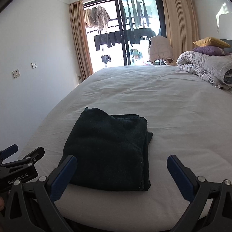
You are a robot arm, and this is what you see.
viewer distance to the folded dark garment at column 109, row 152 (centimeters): 29
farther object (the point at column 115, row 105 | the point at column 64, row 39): point at column 64, row 39
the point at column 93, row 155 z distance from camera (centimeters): 29
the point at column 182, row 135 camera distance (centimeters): 30
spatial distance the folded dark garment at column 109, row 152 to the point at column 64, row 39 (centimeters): 203
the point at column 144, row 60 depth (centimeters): 285
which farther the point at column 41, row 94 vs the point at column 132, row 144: point at column 41, row 94
